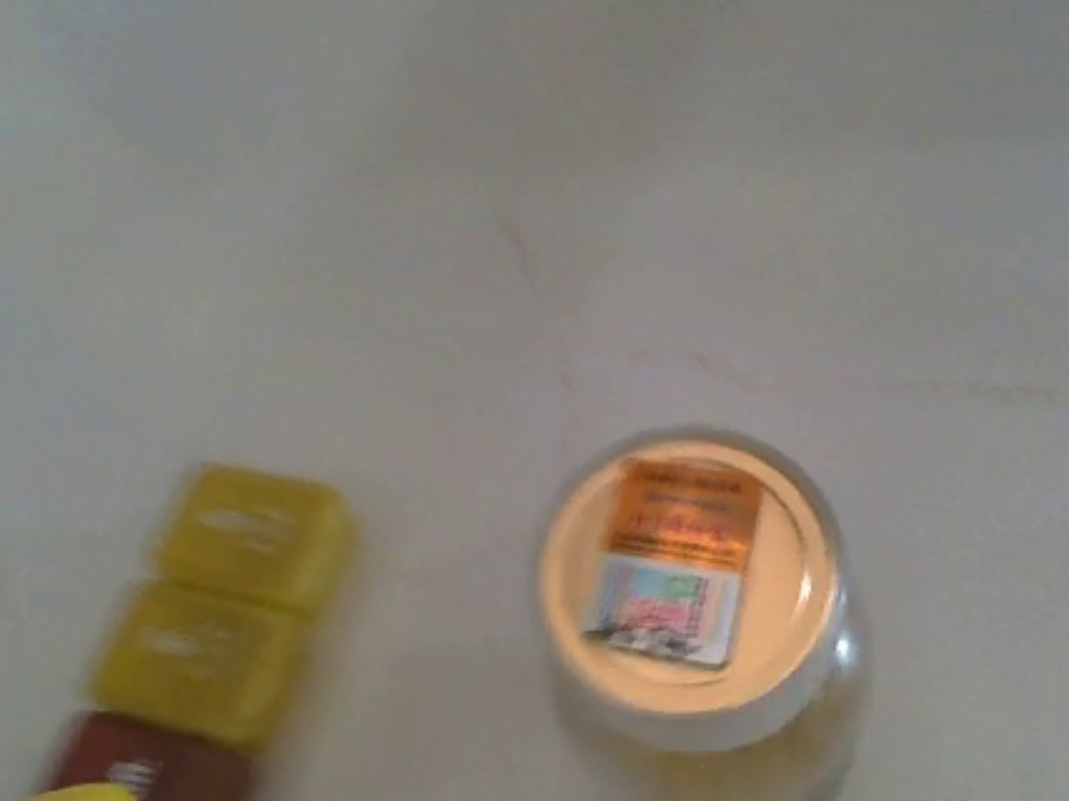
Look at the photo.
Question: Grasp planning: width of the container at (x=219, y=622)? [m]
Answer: Something like 0.028 m.

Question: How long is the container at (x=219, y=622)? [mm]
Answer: I'd say 40 mm.

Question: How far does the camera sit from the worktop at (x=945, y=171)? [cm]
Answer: Approximately 26.2 cm.

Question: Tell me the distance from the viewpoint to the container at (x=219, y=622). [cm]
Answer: Its depth is about 20.6 cm.

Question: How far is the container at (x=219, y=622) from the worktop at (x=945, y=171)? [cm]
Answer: About 21.1 cm.

